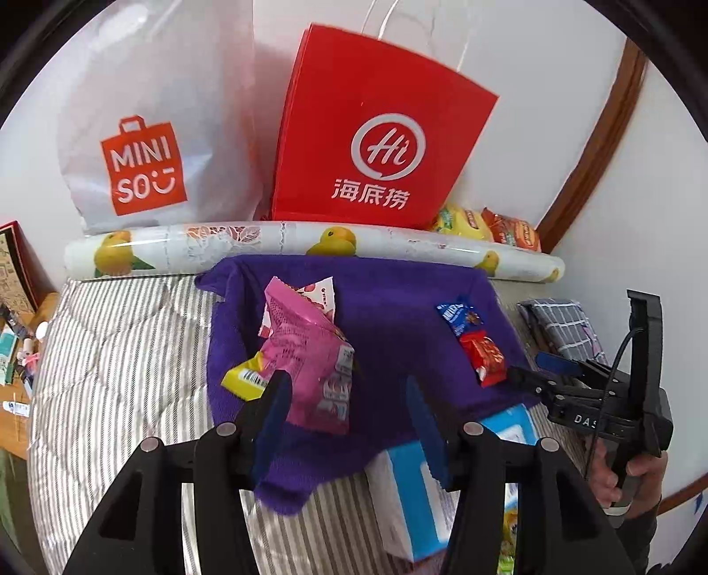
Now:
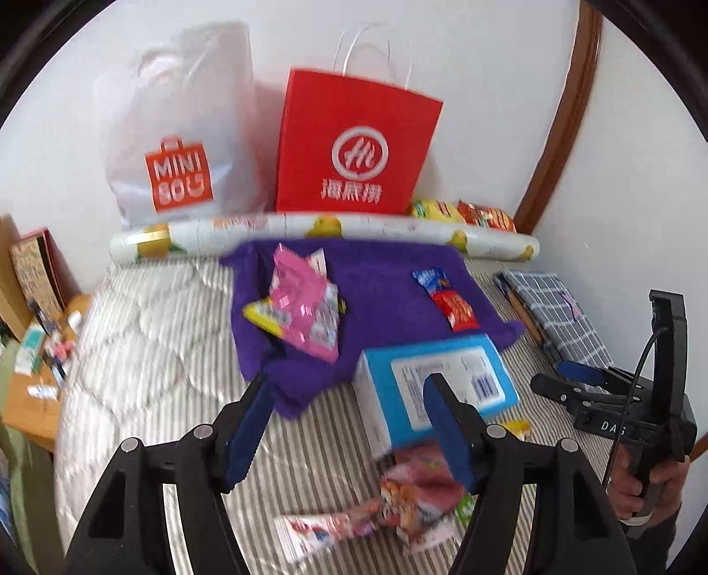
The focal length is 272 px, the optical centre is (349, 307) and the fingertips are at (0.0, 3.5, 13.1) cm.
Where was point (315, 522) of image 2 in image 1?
out of view
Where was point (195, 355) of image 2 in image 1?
[165, 421]
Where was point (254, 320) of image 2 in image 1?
[237, 391]
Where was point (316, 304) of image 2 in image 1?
[324, 374]
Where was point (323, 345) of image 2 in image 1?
[330, 421]
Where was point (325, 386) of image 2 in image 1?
[333, 477]
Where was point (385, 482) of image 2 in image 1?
out of view
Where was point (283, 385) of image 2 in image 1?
[279, 479]
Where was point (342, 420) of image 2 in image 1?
[351, 514]
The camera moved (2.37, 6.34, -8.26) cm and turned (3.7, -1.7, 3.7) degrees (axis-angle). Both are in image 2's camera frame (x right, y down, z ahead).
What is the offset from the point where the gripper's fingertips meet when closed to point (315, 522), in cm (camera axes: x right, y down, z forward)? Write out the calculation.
Match in image 1: out of view, so can't triangulate
Depth ≈ 15.9 cm
Right of the camera ≈ -2.6 cm
Down from the camera ≈ 16.5 cm
Offset = (right, down, depth) - fingertips = (-2.6, 16.5, 15.9) - (0.0, 3.5, 13.1) = (-2.6, 13.0, 2.8) cm
Between the fingers? no
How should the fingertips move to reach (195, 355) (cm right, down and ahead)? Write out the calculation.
Match in image 1: (165, 421)
Lens distortion: too large to triangulate
Depth ≈ 25.5 cm
Right of the camera ≈ -16.5 cm
Down from the camera ≈ 5.2 cm
Offset = (right, down, depth) - fingertips = (-16.5, 5.2, 25.5) - (0.0, 3.5, 13.1) = (-16.5, 1.7, 12.4) cm
Between the fingers? no
